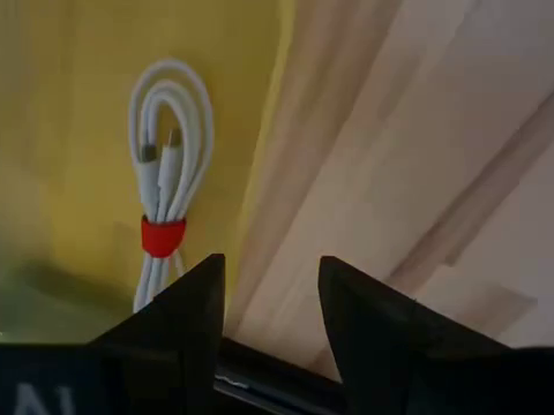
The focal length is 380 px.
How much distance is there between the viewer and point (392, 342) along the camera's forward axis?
68 millimetres

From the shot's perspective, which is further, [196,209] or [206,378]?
[196,209]

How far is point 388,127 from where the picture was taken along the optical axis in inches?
5.71

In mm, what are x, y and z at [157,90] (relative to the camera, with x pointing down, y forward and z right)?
(-48, 149, -49)

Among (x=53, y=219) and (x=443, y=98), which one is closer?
(x=443, y=98)

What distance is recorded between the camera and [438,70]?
13.3 centimetres

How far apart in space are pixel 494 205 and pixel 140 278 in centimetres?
16.7

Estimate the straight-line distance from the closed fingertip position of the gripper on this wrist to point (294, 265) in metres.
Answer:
0.074

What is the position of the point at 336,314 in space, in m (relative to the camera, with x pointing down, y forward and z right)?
(0.026, 0.093, 0.014)

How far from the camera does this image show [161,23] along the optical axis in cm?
13.7

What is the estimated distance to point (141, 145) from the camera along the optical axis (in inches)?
6.29

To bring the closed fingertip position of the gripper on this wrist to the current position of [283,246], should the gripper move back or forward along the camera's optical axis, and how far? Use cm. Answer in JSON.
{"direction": "forward", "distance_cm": 6.8}

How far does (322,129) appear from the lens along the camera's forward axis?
149mm

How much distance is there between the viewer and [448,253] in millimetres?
167

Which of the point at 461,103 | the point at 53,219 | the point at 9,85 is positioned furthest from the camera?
the point at 53,219

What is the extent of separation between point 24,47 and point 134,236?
9.8cm

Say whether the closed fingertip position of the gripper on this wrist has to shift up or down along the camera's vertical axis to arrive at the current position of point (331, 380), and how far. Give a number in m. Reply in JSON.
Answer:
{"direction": "down", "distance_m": 0.081}

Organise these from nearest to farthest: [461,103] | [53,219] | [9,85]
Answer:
1. [461,103]
2. [9,85]
3. [53,219]

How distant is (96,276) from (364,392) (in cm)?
17.8

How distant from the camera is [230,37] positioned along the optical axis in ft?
0.449

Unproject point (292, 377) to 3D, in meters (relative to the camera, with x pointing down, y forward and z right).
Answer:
(0.098, 0.215, 0.009)

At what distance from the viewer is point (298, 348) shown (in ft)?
0.691

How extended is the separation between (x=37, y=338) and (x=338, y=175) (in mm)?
184

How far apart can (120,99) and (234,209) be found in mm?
69

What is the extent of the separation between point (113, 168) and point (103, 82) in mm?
40

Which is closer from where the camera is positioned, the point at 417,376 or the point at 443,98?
the point at 417,376

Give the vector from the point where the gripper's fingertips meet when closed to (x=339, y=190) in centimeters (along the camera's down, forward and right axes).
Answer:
(-2.7, 5.1, 2.5)
